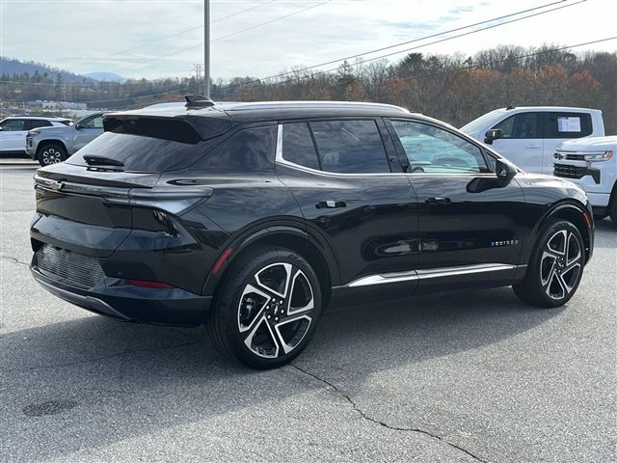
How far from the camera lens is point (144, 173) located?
4.15 metres

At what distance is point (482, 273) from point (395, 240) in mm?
1021

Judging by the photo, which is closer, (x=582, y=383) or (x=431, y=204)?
(x=582, y=383)

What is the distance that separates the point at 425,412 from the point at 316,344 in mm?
1305

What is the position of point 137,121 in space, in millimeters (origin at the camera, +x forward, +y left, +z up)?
(4629, 1185, 764)

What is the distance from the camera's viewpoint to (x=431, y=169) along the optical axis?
524cm

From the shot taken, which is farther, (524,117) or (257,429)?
(524,117)

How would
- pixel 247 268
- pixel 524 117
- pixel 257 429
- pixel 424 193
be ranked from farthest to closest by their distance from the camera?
pixel 524 117, pixel 424 193, pixel 247 268, pixel 257 429

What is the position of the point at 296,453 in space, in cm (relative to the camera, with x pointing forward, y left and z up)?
(329, 6, -109)

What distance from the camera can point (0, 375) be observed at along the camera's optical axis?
13.8 feet

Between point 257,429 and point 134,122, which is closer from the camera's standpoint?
point 257,429

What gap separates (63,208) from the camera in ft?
14.4

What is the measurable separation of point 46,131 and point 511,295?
1793 cm

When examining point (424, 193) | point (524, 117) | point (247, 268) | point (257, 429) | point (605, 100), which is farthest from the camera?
point (605, 100)

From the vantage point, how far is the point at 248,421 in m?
3.64

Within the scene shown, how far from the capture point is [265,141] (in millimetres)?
4535

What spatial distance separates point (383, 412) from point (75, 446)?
165cm

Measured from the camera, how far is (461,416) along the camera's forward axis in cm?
377

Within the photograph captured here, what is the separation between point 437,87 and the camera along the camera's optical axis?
2311 inches

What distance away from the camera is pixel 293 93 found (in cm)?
5053

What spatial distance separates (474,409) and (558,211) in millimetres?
2729

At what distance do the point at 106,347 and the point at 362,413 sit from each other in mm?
2032

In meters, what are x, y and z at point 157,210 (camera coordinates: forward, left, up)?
(3.94, 0.89, 0.12)
